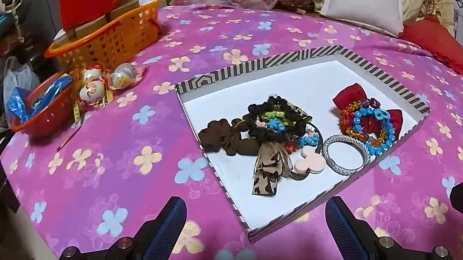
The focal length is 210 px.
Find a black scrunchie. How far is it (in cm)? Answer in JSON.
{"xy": [261, 133], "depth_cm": 22.2}
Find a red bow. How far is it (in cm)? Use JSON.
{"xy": [353, 93], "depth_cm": 26.6}
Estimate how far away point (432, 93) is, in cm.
36.5
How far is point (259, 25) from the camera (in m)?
0.552
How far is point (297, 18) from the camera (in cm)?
63.0
